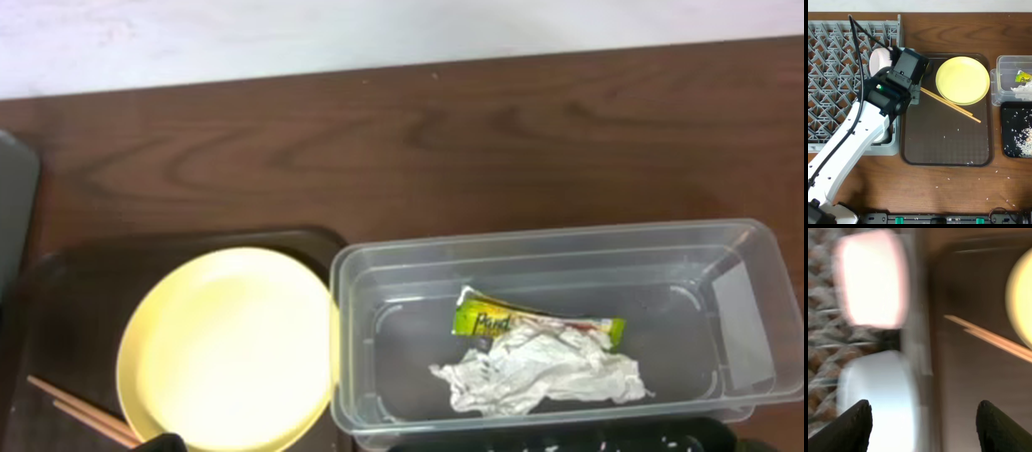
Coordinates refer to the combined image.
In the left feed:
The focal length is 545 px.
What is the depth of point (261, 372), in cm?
45.7
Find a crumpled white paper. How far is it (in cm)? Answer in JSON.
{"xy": [540, 378], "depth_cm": 42.8}
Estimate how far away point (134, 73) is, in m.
0.55
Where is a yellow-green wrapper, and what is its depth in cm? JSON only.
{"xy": [496, 316], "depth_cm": 45.2}
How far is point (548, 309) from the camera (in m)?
0.47
